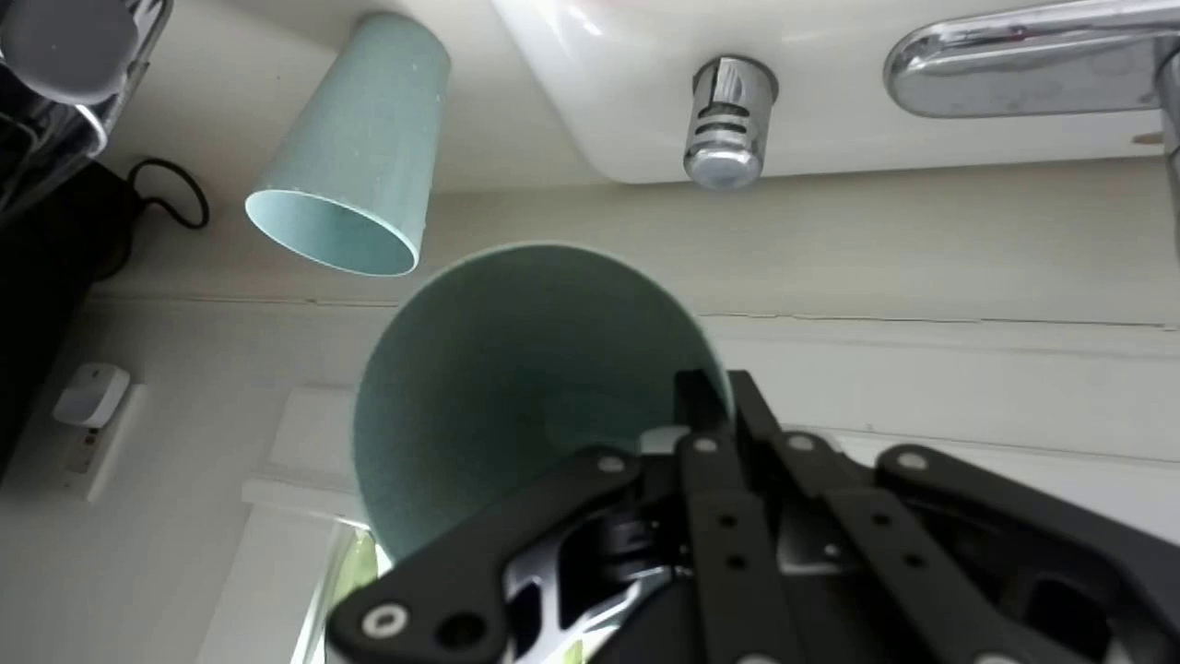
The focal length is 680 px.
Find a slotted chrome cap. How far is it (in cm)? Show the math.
Pixel: (728, 124)
Edge pixels: (722, 188), (739, 55)
Size in the image = √((739 - 722)² + (188 - 55)²) = 134 px
Actual size ≈ 6.7 cm
Depth = focal length × actual size / size in the image = 680 × 6.7 / 134 = 34.0 cm
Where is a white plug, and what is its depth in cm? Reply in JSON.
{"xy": [92, 395], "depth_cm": 64.5}
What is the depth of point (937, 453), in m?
0.122
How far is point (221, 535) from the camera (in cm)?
55.8
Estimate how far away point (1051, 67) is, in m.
0.299
